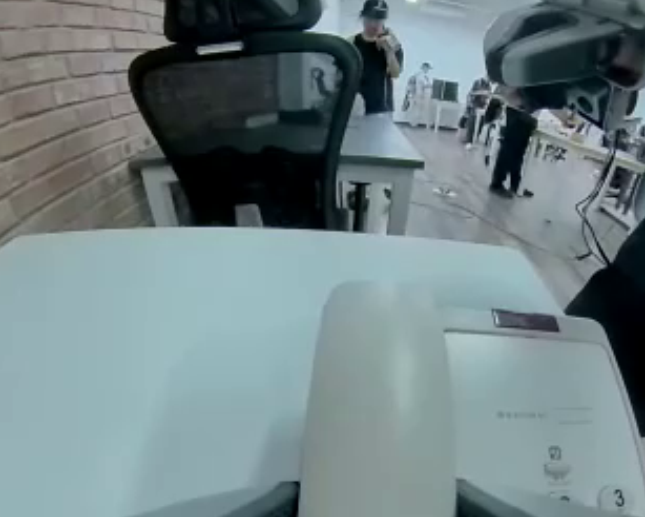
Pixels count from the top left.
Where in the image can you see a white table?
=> (93, 352)
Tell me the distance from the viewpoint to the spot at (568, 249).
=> 2100 mm
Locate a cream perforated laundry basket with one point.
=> No cream perforated laundry basket in view
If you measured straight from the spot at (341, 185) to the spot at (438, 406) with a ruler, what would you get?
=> 921 mm
